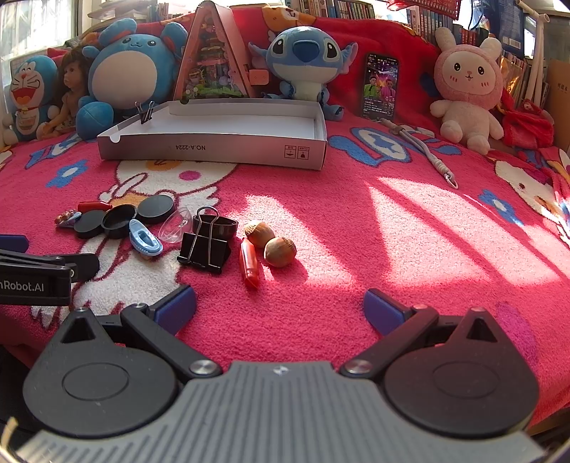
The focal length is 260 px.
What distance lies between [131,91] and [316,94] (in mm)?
364

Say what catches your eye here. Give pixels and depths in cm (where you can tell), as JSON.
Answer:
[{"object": "grey cord", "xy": [425, 149]}, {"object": "red capsule", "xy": [250, 264], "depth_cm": 16.1}, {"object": "black binder clip", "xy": [205, 246], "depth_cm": 17.1}, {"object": "small binder clip", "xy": [146, 112], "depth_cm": 38.3}, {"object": "phone", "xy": [381, 87], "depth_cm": 49.4}]

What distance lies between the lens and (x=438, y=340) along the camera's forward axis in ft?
0.253

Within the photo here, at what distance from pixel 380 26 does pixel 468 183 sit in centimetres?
41.3

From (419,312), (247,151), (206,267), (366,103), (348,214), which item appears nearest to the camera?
(419,312)

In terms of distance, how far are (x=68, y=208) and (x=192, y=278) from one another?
0.180m

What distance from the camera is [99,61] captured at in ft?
1.214

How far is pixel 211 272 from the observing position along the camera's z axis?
0.547 feet

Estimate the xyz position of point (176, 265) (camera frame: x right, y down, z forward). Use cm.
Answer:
(-7.1, 2.7, 16.9)

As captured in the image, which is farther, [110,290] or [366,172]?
[366,172]

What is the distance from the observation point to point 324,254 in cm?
18.5

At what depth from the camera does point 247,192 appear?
245 millimetres

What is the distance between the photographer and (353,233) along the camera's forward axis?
0.671 ft

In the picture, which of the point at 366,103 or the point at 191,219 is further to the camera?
the point at 366,103

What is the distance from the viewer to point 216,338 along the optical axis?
12.8cm

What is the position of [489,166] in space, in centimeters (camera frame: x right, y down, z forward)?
(36.7, -10.6, 35.5)

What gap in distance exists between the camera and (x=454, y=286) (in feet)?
0.512

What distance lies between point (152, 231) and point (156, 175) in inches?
3.89
